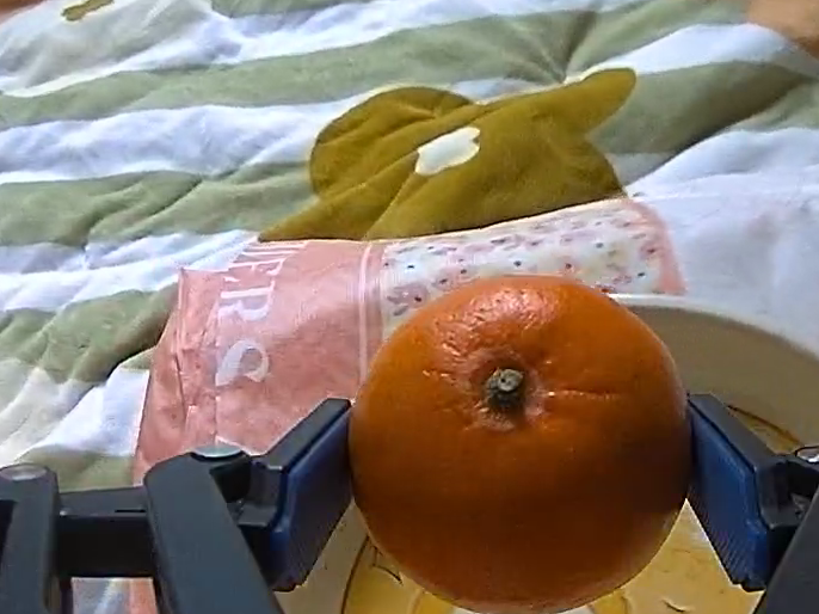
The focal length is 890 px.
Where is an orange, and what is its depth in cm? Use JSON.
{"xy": [521, 433], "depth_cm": 11.7}
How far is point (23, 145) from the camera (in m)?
0.71
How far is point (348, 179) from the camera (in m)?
0.65
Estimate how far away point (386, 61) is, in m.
0.74
